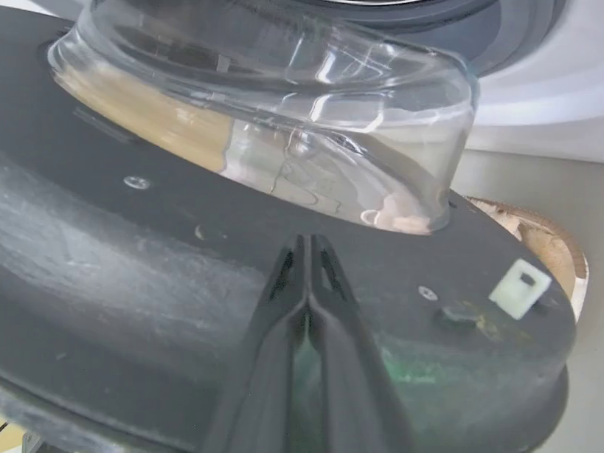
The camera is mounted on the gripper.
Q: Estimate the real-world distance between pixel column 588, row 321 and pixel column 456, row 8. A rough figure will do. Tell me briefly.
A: Pixel column 456, row 8 lies at a distance from pixel column 588, row 321 of about 46 centimeters.
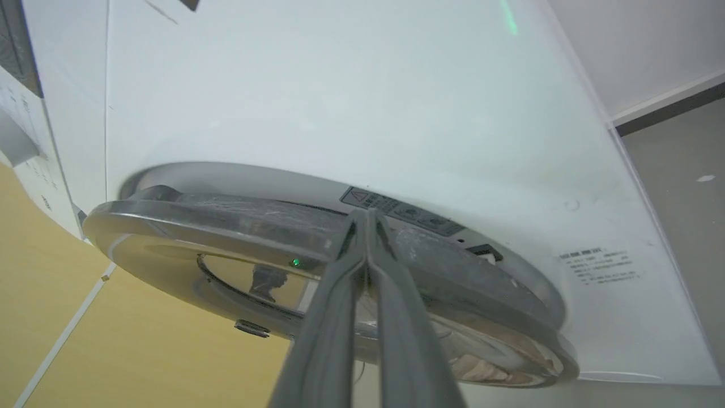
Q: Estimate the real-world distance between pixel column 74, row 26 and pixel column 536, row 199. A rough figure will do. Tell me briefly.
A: Pixel column 536, row 199 lies at a distance from pixel column 74, row 26 of about 21 centimeters.
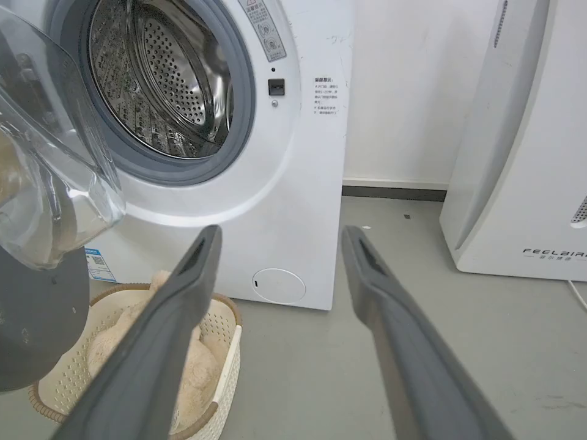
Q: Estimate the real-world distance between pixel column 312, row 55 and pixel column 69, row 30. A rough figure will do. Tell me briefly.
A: Pixel column 69, row 30 lies at a distance from pixel column 312, row 55 of about 37 centimeters.
